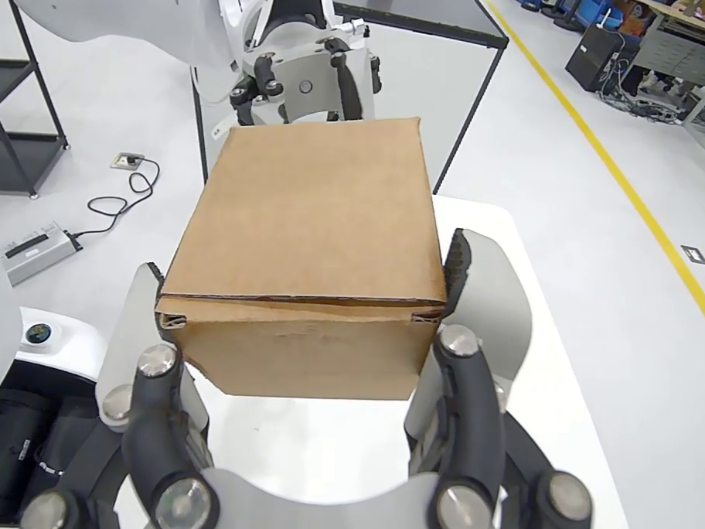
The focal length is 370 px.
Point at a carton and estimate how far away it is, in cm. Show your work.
Position in the image: (308, 228)
Edges: (173, 259), (441, 259)
Span in the image = 441 − 173 = 268 px
True span ≈ 7.8 cm
Distance = focal length × true span ÷ span in the image = 370 × 7.8 ÷ 268 = 10.8 cm
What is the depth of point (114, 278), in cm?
125.7
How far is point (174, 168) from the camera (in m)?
1.64
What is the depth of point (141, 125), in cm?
179.5
